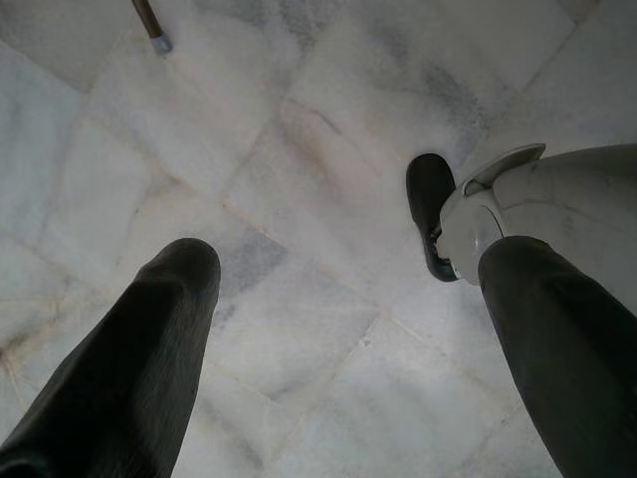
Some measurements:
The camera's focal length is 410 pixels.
Which sits further from the lens, the spot at pixel (518,34) or the spot at pixel (37,230)?
a) the spot at pixel (518,34) b) the spot at pixel (37,230)
b
What is the true 3D distance from the spot at pixel (561,25) to the spot at pixel (135,39)?
a) 61 centimeters b) 13 centimeters c) 6 centimeters d) 28 centimeters
a
How far does the spot at pixel (456,107) sit from the spot at pixel (74,262)?
a) 128 centimeters b) 498 centimeters c) 252 centimeters d) 65 centimeters
d
Can you measure the spot at pixel (283,133) to the spot at pixel (37,230)?
a) 21 centimeters b) 10 centimeters c) 44 centimeters
c
Does the spot at pixel (135,39) lie beyond 45 centimeters of the camera?
a) Yes b) No
a
Give me the range from the camera to the spot at pixel (74,262).
a) 67 centimeters b) 27 centimeters c) 17 centimeters d) 42 centimeters
a
depth of the spot at pixel (283,133)
a) 29 centimeters b) 60 centimeters
b
